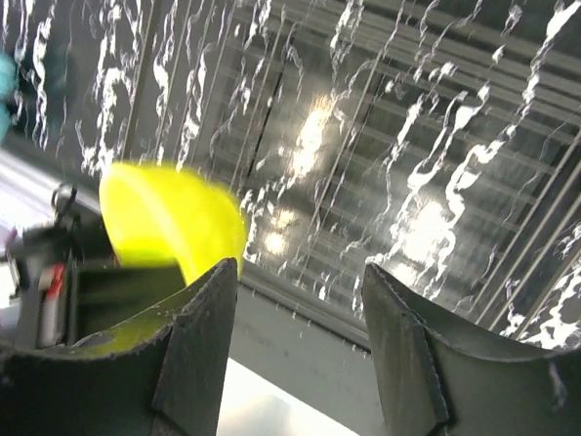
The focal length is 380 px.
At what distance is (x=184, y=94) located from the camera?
19.13 inches

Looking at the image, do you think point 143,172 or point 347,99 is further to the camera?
point 347,99

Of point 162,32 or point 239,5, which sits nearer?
point 239,5

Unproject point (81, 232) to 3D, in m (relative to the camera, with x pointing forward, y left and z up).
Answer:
(0.532, 0.288, -0.020)

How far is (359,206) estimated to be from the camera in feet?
1.42

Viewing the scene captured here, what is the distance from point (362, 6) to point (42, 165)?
21.30 inches

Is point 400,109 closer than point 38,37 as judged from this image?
Yes

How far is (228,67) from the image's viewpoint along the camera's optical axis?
45.5cm

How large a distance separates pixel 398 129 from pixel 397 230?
0.358 feet

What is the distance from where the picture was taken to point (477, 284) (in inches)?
15.84

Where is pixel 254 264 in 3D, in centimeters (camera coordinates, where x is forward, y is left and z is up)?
(50.6, 4.7, -6.1)

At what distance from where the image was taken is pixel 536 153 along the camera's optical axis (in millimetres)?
354

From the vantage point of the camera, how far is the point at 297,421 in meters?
0.54

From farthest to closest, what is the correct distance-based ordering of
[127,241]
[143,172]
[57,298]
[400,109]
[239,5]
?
[239,5], [400,109], [127,241], [57,298], [143,172]

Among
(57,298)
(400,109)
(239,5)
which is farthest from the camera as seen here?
(239,5)

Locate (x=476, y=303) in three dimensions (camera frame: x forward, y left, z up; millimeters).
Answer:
(408, -201, -93)

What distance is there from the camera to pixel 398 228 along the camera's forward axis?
16.59 inches

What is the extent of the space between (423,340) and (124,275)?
235 millimetres

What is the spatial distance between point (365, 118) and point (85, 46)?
1.323 feet

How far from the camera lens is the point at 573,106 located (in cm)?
33.5

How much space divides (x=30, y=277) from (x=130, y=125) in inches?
8.96

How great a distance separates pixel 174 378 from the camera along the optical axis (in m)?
0.08

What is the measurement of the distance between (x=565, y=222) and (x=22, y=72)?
744 millimetres
